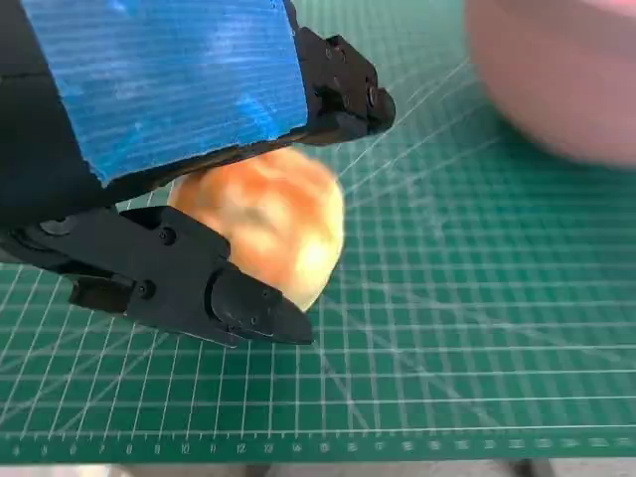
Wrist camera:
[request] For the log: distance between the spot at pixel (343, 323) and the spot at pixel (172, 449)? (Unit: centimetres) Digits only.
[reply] 7.6
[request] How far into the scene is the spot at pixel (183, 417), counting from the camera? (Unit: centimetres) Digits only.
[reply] 13.7
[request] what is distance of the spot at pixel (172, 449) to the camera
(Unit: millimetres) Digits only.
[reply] 131
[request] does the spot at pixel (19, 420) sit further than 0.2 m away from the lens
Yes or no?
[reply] no
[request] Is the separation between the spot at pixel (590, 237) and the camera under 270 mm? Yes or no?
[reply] yes
